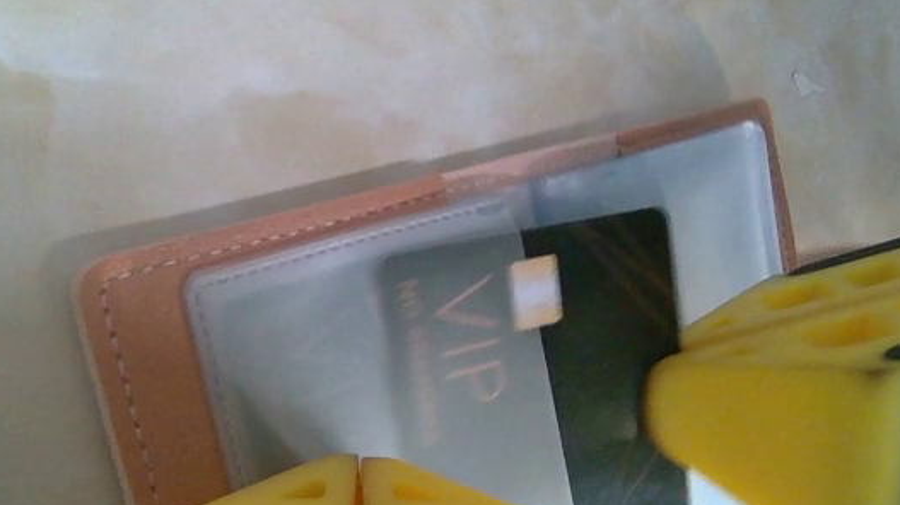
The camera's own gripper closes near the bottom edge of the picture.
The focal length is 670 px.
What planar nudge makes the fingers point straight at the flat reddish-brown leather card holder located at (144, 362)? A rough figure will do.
left 3 cm, up 2 cm

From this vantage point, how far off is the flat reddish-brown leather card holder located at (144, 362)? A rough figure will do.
9 cm

